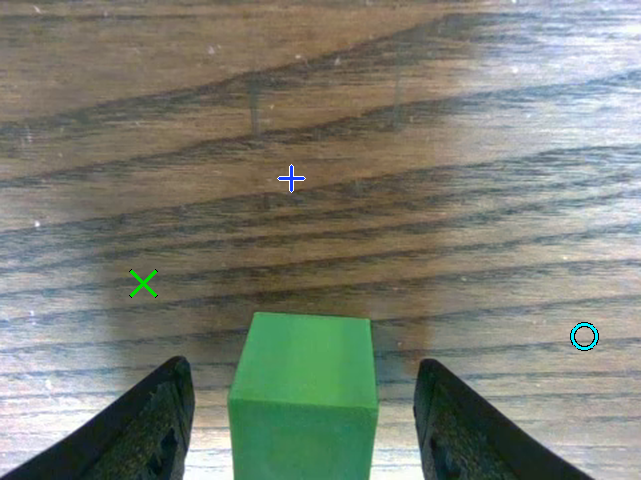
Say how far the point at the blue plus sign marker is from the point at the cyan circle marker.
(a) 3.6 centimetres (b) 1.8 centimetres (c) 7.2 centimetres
c
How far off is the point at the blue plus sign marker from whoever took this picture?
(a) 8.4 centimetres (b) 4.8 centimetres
a
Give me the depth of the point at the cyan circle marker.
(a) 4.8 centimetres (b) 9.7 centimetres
b
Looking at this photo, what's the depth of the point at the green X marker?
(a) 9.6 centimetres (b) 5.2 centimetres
a
